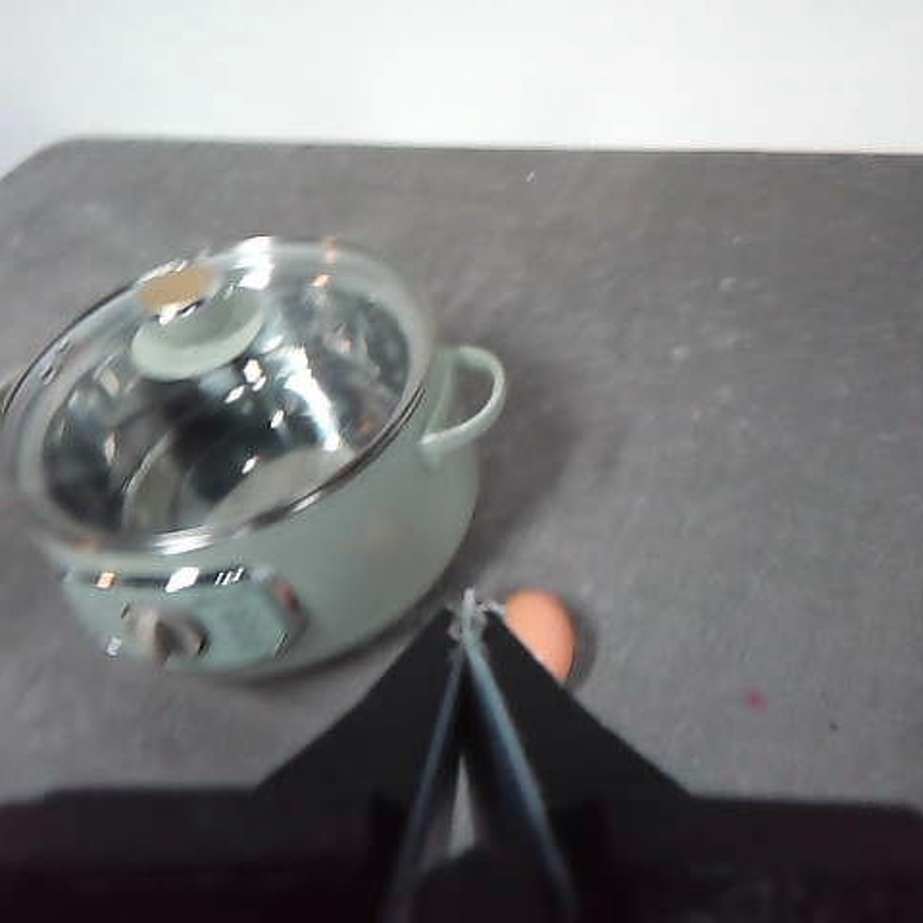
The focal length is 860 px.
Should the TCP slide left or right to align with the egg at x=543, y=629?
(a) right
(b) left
a

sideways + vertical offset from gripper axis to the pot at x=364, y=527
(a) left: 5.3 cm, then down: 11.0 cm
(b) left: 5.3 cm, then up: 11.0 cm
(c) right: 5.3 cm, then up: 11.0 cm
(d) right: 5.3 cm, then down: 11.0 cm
a

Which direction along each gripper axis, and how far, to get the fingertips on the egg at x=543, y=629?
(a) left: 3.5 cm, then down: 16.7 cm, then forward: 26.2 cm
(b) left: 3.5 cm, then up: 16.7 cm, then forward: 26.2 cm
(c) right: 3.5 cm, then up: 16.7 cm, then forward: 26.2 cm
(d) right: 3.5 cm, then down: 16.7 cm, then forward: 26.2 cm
d

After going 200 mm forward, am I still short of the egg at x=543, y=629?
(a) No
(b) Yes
b

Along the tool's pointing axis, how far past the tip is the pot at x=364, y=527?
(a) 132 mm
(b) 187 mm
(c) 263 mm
c

